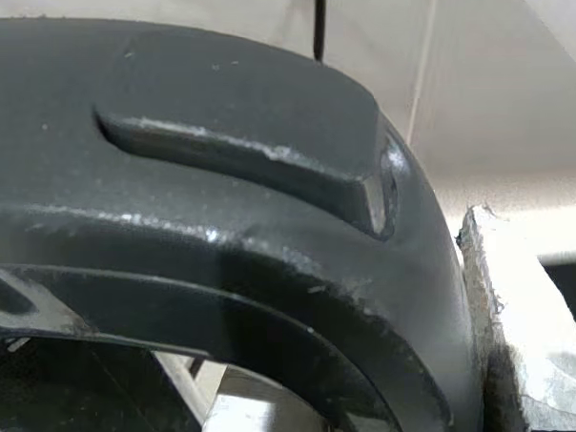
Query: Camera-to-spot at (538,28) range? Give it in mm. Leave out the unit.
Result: 428
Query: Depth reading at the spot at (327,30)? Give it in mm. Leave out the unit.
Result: 411
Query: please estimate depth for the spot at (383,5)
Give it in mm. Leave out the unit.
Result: 403
